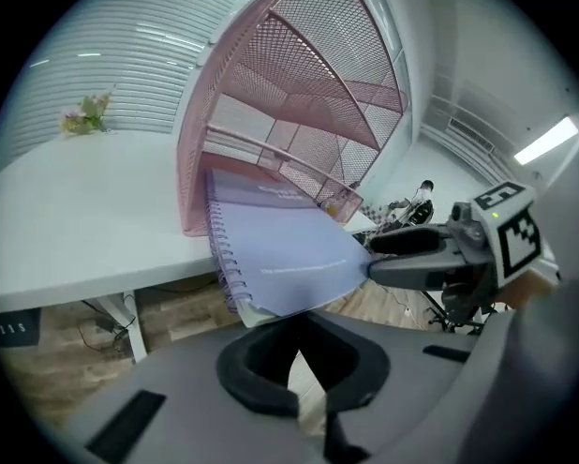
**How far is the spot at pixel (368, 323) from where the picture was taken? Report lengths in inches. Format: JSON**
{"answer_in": 2.6}

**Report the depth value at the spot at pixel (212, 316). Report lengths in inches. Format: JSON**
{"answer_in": 26.5}

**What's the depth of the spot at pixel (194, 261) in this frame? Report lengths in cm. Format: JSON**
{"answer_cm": 9.2}

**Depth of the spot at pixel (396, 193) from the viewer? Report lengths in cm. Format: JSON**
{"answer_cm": 235.9}

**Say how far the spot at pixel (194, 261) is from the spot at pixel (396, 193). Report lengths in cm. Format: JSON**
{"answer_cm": 325.7}

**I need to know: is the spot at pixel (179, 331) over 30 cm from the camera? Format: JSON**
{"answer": true}

